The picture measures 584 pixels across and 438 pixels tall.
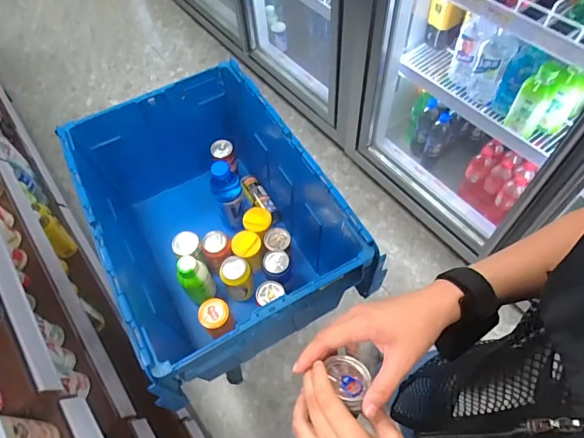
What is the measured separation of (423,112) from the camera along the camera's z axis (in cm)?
139.3

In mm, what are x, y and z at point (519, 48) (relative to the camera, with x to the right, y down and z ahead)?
(551, -413, 1016)

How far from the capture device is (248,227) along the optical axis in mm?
951

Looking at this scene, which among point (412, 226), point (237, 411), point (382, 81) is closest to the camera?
point (237, 411)

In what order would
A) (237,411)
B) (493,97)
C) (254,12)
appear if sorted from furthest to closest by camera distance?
(254,12) > (237,411) > (493,97)

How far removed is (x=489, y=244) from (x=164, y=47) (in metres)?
1.84

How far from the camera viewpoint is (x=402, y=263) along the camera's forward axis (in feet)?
4.81

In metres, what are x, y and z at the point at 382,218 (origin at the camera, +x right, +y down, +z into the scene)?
(0.342, -0.003, 1.582)

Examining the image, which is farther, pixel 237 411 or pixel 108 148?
pixel 237 411

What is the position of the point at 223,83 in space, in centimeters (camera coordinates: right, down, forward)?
(-16.1, -32.2, 99.3)

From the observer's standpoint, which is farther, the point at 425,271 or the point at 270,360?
the point at 425,271

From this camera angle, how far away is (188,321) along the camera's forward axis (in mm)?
978

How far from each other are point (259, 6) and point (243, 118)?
90.9 cm

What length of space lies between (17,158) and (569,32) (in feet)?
5.34

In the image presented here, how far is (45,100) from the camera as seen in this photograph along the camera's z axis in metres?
2.03

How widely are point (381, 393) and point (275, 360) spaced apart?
3.238 ft

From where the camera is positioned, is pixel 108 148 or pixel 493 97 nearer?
pixel 108 148

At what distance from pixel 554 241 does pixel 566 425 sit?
0.671 feet

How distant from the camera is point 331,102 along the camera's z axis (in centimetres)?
154.1

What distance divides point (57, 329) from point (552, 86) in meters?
1.22

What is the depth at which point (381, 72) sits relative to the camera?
1.38 meters

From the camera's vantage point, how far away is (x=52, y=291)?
100.4 cm

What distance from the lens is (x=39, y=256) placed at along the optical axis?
1.07 metres
